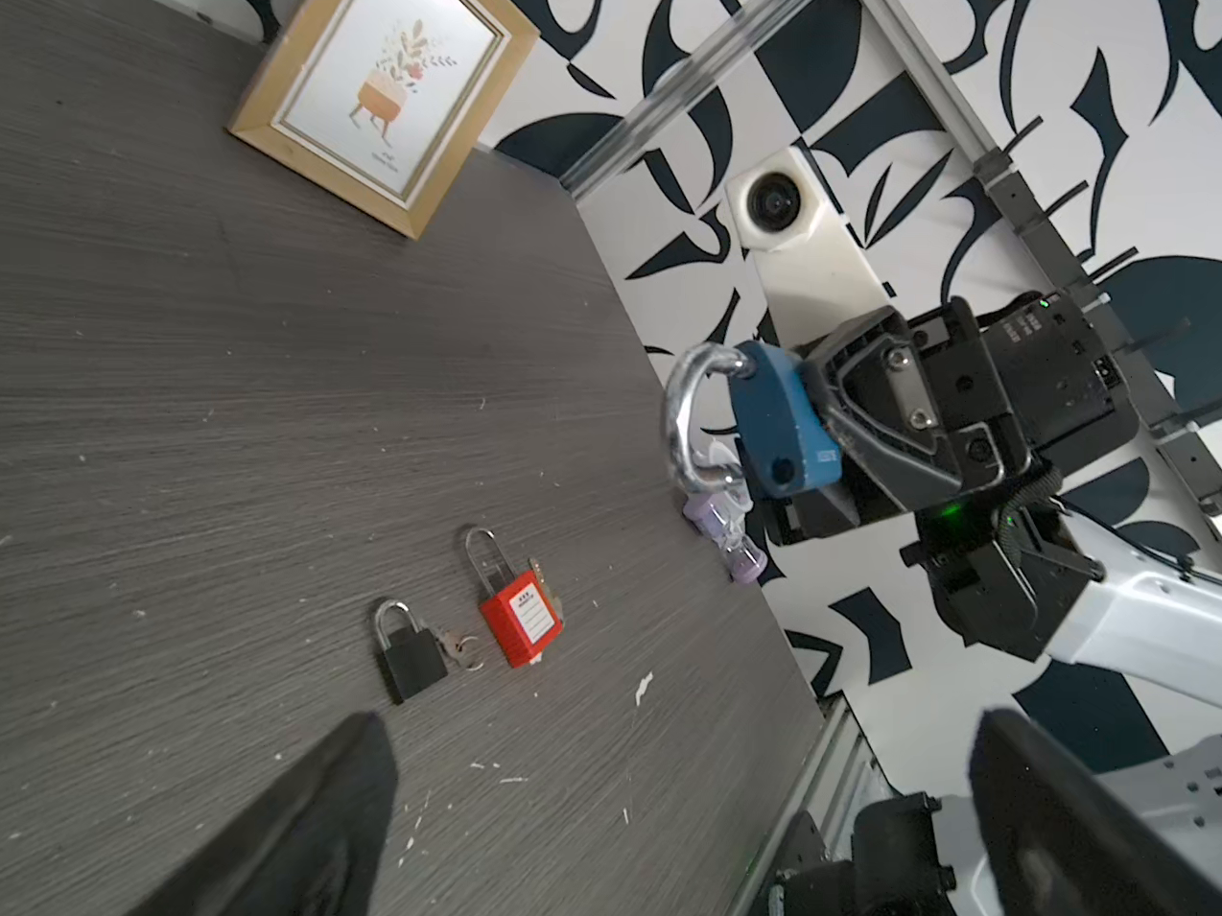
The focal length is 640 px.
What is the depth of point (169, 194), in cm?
38.4
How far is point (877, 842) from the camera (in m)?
0.451
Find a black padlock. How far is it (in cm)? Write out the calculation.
Pixel: (414, 663)
Edges: (389, 598), (423, 689)
Size in the image = sqrt((423 - 389)^2 + (689 - 598)^2) = 97 px
Real size: about 5.3 cm
Distance = focal length * real size / size in the image = 640 * 5.3 / 97 = 35.0 cm
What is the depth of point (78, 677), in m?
0.249
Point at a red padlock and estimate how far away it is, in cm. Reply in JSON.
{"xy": [523, 619], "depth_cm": 41.6}
